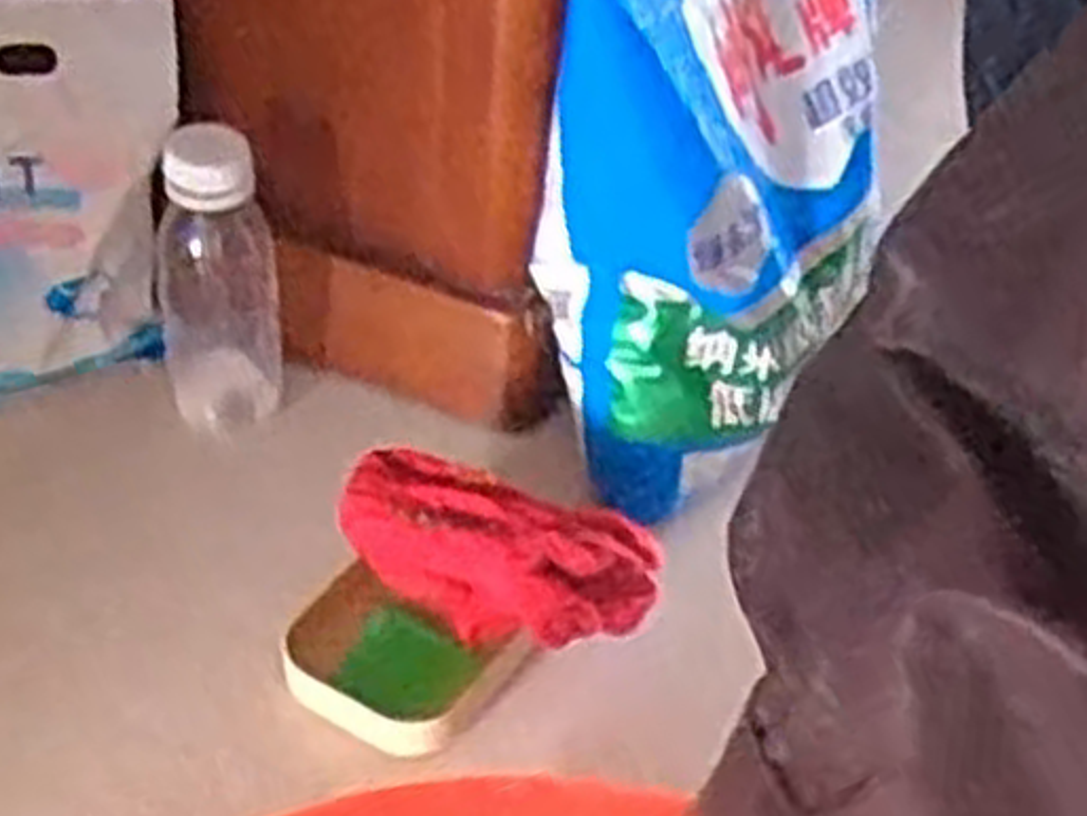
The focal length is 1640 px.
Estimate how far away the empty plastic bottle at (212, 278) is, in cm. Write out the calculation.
Opposite edges: (208, 122), (226, 432)
True size: about 15.0 cm
Size in pixels = sqrt((226 - 208)^2 + (432 - 122)^2) = 311 px
Distance from the camera = focal length * true size / size in pixels = 1640 * 15.0 / 311 = 79.1 cm
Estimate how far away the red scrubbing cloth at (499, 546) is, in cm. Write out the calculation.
Opposite edges: (336, 513), (650, 613)
True size: about 14.1 cm
Size in pixels = sqrt((650 - 336)^2 + (613 - 513)^2) = 330 px
Distance from the camera = focal length * true size / size in pixels = 1640 * 14.1 / 330 = 70.1 cm
